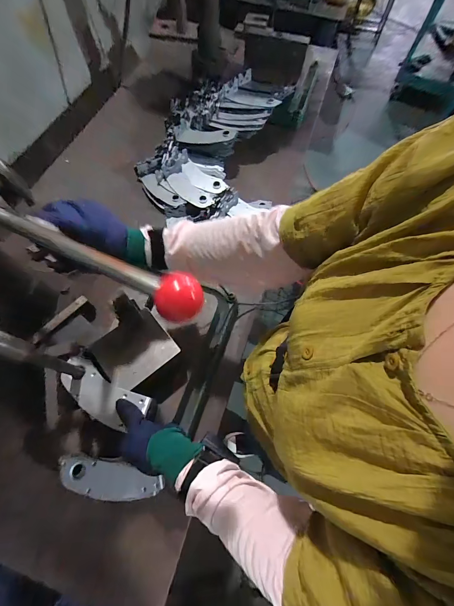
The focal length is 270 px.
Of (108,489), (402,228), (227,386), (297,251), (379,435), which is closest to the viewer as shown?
(379,435)

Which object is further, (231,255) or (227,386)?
(227,386)

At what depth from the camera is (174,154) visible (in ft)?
2.71

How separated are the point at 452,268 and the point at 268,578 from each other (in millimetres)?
350

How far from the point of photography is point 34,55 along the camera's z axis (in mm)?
1150

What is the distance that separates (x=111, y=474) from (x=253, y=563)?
0.31m

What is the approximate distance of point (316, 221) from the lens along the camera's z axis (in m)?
0.30

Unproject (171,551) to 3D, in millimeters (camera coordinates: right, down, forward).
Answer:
(-97, 435, 469)

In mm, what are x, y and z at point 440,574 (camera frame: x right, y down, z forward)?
(119, 151, 149)

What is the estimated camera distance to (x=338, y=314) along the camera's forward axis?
0.25 m

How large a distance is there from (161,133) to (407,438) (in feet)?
3.43

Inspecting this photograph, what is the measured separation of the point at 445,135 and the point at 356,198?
7.6 centimetres

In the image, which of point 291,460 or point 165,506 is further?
point 165,506

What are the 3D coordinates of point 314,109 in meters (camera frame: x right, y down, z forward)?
(0.349, -0.768, 1.065)

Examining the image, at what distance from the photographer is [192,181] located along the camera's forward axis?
32.25 inches

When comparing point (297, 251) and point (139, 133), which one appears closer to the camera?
point (297, 251)

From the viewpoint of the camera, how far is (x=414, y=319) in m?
0.19

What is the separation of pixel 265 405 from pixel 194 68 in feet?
4.03

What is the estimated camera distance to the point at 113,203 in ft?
2.76

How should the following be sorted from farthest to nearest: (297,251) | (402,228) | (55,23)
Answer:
(55,23), (297,251), (402,228)

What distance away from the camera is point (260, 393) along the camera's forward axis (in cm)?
40.3

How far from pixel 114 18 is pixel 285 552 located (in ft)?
6.77

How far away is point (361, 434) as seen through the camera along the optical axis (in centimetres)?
19.8
